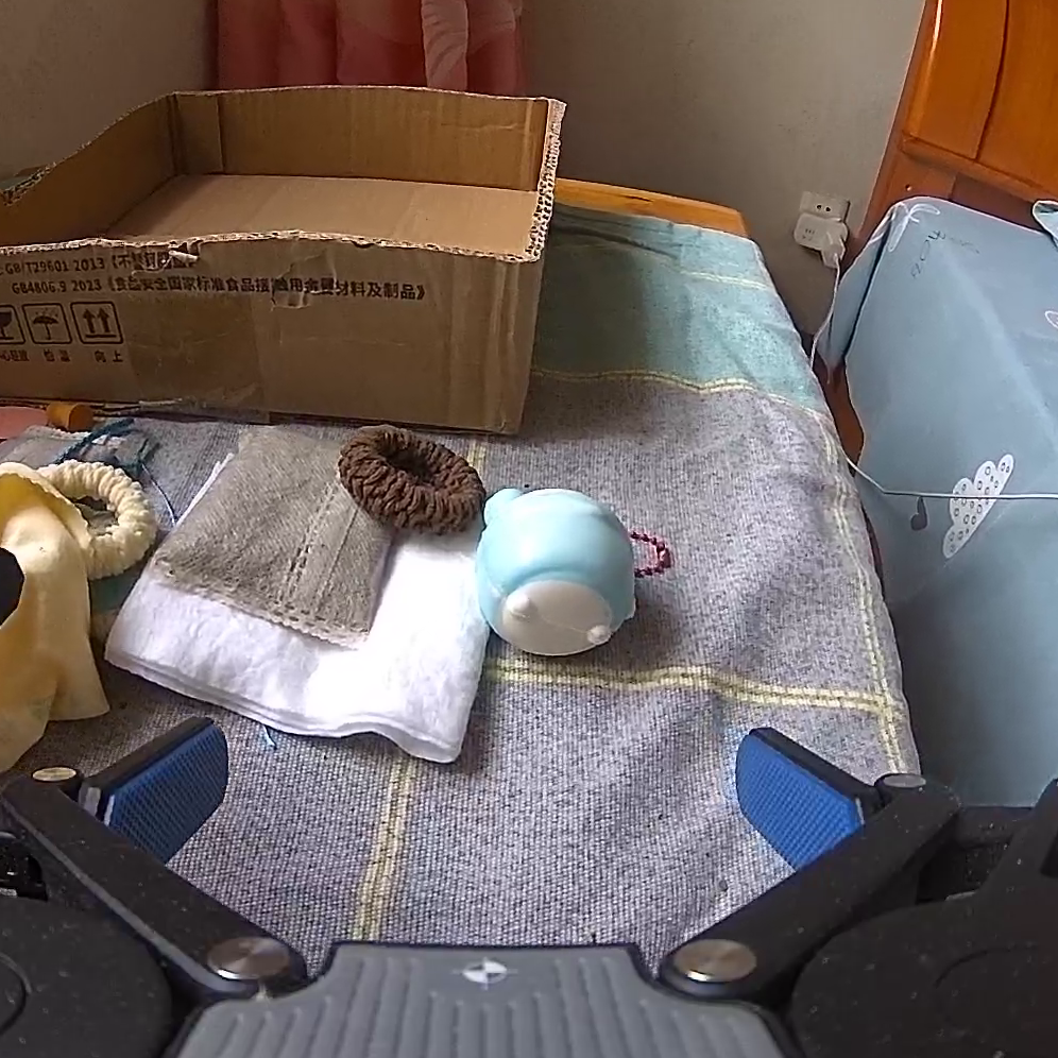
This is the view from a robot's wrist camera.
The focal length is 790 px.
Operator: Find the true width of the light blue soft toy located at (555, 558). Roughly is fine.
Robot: 2 inches
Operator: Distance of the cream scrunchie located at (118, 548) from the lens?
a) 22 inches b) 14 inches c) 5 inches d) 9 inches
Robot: d) 9 inches
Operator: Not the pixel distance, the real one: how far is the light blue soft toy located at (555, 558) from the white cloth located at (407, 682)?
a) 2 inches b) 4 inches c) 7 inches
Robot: a) 2 inches
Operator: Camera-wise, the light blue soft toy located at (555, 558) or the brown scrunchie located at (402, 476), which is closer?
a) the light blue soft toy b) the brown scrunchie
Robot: a) the light blue soft toy
